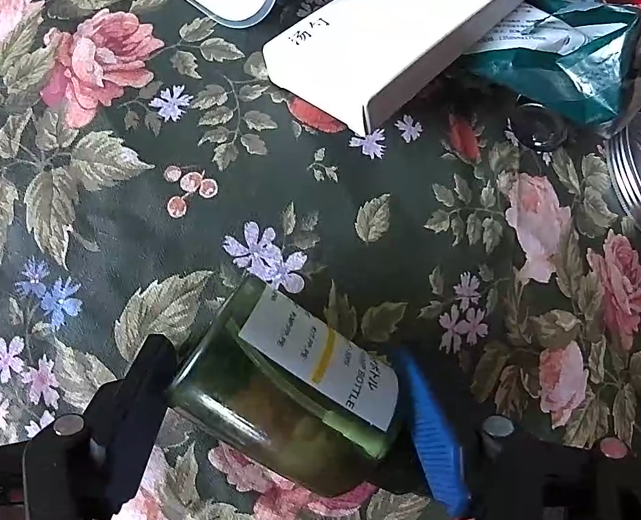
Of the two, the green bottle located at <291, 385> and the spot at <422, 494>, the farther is the spot at <422, 494>.
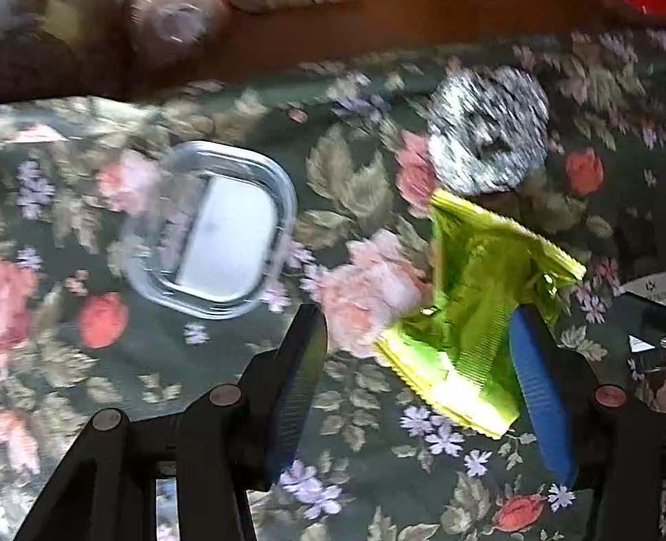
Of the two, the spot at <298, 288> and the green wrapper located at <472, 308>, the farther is the spot at <298, 288>.
